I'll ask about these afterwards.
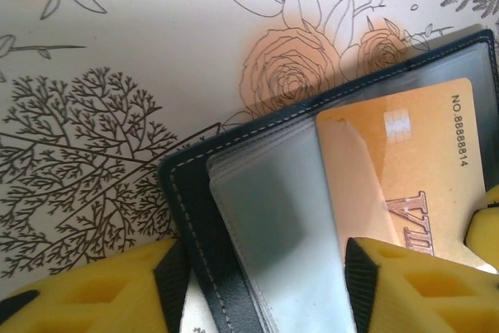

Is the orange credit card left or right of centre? Right.
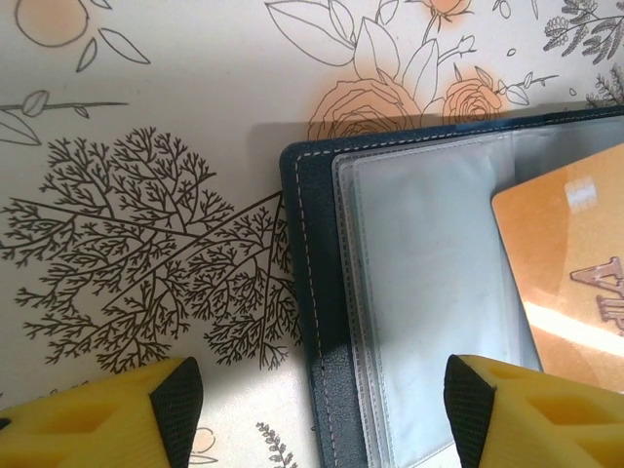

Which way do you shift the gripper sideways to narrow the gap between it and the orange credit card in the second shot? Right.
